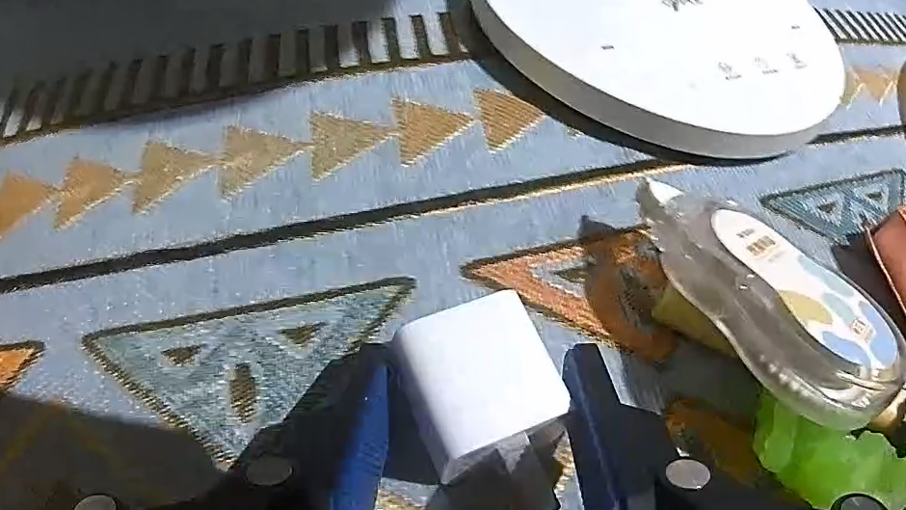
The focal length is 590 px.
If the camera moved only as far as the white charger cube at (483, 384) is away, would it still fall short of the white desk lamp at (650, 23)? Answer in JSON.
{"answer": "yes"}
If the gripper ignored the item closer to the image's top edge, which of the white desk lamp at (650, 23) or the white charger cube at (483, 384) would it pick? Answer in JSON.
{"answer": "the white charger cube"}
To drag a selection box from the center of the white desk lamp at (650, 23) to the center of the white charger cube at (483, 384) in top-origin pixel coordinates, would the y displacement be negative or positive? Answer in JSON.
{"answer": "positive"}
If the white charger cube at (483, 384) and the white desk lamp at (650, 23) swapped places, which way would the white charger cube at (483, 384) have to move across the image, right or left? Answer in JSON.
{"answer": "right"}
